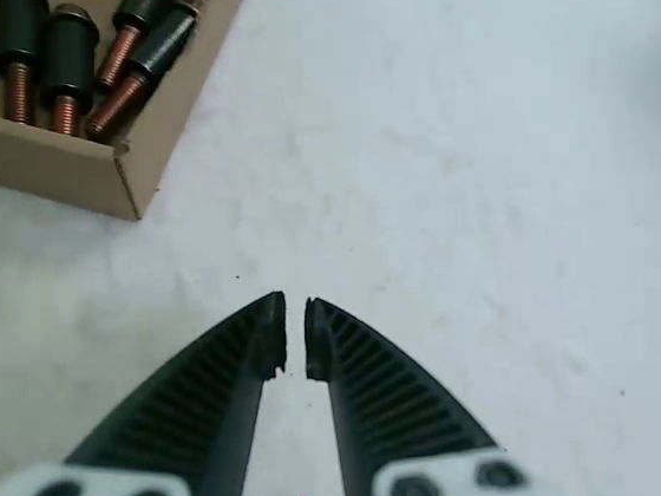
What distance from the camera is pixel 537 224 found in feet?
0.736

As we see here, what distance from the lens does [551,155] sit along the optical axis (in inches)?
9.63

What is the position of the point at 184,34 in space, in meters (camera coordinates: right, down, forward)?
(-0.061, -0.090, 0.225)

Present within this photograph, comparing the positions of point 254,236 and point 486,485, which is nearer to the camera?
point 486,485

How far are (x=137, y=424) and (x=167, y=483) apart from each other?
1.9 cm

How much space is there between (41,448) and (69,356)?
2.9 centimetres

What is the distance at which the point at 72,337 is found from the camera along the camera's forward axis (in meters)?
0.181

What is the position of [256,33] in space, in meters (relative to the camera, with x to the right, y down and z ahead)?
(-0.037, -0.107, 0.266)

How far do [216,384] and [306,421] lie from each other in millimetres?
80

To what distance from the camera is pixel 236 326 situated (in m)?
0.123

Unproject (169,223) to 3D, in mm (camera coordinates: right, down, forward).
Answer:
(-63, -9, 208)

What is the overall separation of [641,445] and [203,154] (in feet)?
0.655

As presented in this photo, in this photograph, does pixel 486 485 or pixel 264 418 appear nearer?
pixel 486 485

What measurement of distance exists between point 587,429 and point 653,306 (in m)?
0.064

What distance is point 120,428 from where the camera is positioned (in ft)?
0.295

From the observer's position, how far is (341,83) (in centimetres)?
25.7

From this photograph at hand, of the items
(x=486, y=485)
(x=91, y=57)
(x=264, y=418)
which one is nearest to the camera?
(x=486, y=485)

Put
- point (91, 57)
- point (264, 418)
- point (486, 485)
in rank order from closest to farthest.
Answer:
point (486, 485), point (264, 418), point (91, 57)

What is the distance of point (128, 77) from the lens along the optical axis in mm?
217

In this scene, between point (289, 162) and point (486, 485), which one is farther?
point (289, 162)

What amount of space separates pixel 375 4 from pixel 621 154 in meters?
0.145

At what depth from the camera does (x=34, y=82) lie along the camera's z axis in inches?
8.36

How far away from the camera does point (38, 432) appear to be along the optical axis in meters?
0.165
